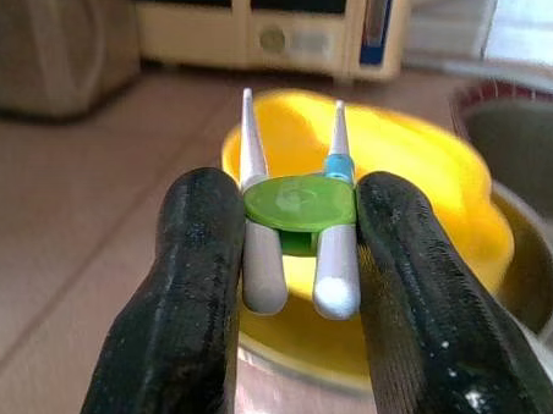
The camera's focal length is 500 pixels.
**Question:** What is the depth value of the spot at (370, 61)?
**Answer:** Roughly 376mm.

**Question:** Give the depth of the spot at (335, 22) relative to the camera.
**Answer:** Roughly 362mm.

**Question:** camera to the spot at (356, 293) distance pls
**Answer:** Roughly 81mm.

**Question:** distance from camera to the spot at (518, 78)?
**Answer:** Roughly 444mm.

